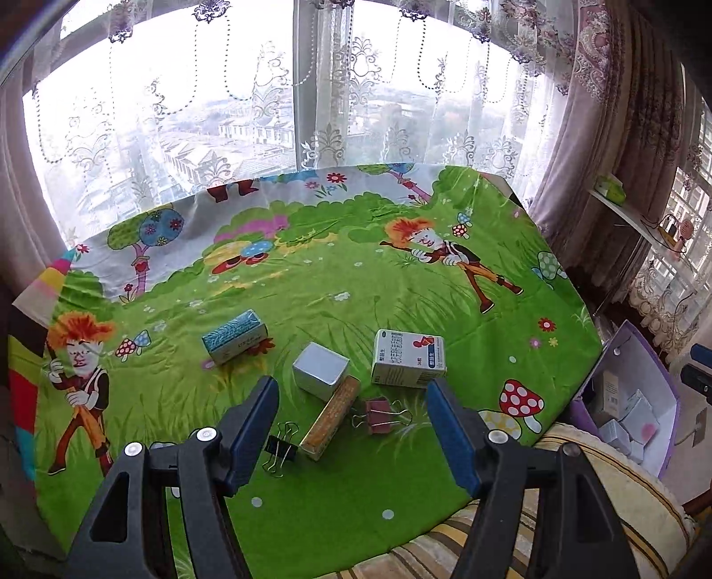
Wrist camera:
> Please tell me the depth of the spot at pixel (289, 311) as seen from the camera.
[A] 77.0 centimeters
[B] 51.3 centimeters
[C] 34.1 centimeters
[C] 34.1 centimeters
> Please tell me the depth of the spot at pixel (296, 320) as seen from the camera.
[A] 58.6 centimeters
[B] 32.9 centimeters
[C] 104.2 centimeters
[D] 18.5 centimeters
[B] 32.9 centimeters
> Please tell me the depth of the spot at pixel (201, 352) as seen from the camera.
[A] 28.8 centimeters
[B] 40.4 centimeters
[A] 28.8 centimeters
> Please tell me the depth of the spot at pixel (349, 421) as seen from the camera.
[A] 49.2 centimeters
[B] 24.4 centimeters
[B] 24.4 centimeters
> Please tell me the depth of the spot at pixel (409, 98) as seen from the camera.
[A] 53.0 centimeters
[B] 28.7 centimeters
[A] 53.0 centimeters
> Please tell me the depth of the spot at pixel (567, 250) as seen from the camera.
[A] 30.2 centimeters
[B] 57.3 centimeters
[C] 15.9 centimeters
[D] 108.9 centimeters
[D] 108.9 centimeters
